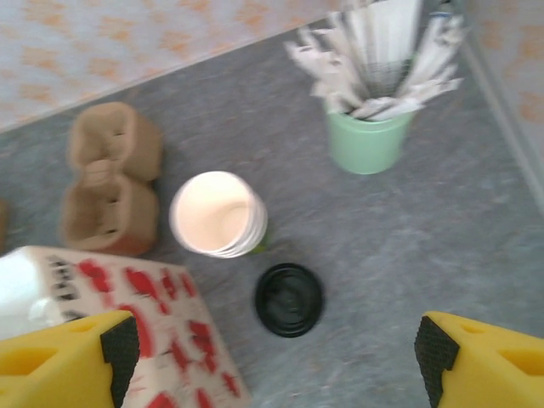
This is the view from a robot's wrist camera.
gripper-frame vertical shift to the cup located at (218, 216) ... Down by 5.4 inches
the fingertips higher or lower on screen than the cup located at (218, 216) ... Lower
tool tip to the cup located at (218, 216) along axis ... 12.5 inches
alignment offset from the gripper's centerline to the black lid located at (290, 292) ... Right by 0.7 inches and down by 8.7 inches
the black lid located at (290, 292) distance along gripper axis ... 10.4 inches
